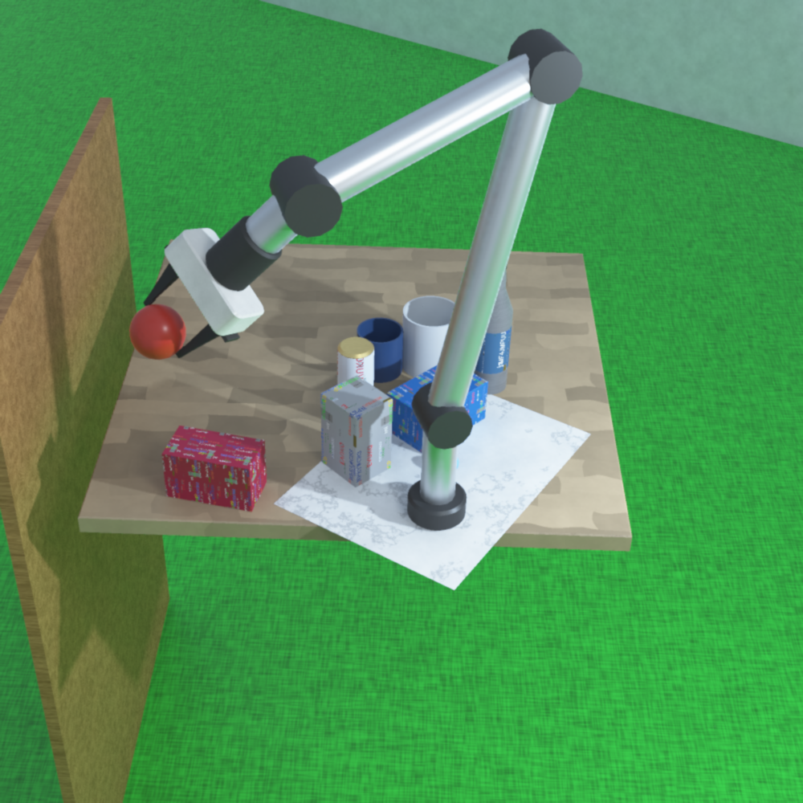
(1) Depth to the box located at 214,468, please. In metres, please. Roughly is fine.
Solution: ~1.8 meters
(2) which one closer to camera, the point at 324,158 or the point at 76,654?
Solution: the point at 76,654
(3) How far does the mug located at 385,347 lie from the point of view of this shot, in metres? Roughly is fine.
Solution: ~2.0 meters
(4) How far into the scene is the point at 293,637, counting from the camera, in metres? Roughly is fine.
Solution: ~2.9 meters
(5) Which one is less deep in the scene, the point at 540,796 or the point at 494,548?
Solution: the point at 540,796
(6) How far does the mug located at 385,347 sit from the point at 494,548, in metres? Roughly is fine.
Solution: ~1.2 meters
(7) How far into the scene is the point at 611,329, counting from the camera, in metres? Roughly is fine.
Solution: ~3.9 meters
